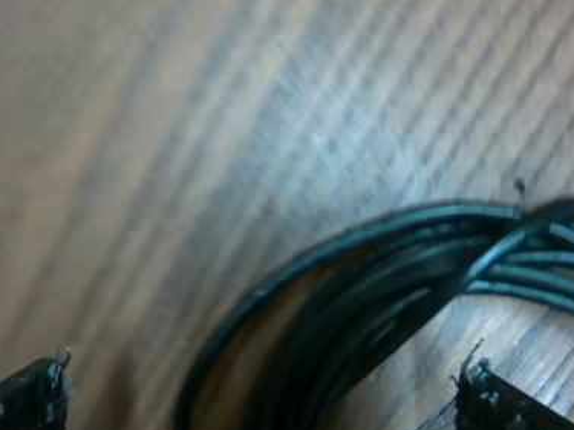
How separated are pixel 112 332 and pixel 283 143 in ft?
0.23

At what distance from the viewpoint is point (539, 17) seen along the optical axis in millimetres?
134

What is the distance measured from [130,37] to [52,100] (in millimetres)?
30

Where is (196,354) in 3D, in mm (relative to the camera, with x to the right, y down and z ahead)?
(-24, 37, 133)

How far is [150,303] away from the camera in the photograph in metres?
0.14

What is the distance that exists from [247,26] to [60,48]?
0.06m

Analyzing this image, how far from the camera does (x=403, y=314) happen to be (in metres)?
0.13

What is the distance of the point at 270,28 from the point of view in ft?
0.46

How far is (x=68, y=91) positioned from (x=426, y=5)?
10.5 cm

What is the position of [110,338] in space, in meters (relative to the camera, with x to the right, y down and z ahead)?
(-0.049, 0.034, 0.136)

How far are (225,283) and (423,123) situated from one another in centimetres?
6.8

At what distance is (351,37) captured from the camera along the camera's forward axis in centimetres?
13.8

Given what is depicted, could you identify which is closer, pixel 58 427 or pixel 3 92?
pixel 58 427

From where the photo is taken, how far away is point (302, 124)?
0.448 feet

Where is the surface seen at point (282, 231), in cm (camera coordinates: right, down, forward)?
(-0.1, 0.5, 13.4)

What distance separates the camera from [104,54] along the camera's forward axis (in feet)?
0.47

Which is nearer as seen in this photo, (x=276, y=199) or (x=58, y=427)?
(x=58, y=427)

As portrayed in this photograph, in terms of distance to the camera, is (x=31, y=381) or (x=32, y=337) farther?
(x=32, y=337)

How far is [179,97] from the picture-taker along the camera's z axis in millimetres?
140

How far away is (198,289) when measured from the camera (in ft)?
0.44
